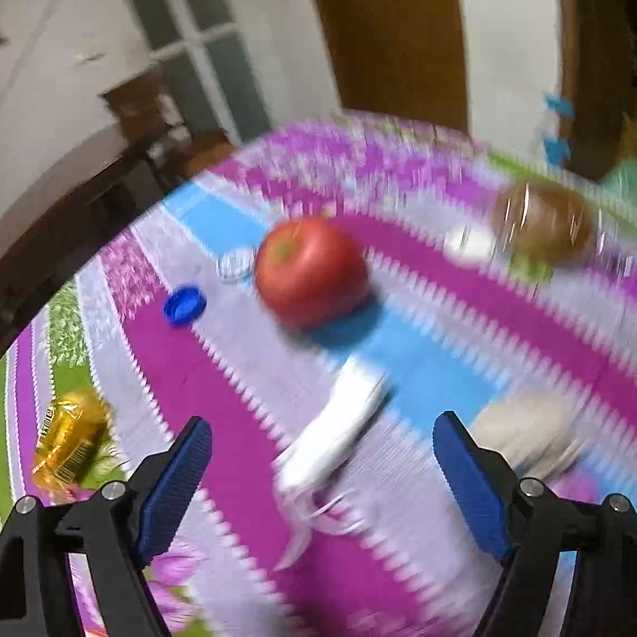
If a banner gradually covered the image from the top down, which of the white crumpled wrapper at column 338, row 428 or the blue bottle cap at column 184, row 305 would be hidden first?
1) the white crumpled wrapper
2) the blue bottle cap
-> 2
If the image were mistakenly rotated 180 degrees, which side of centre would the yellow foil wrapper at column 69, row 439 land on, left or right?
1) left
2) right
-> 2
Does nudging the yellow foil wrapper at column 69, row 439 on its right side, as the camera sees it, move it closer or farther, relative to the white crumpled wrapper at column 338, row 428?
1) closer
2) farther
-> 2
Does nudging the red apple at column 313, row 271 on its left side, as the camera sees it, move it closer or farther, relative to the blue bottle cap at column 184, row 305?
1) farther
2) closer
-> 1
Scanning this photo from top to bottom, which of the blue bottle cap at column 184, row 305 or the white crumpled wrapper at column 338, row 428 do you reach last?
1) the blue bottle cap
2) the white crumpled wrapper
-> 2
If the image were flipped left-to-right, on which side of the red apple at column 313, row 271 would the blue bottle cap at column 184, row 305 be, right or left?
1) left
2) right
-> 2
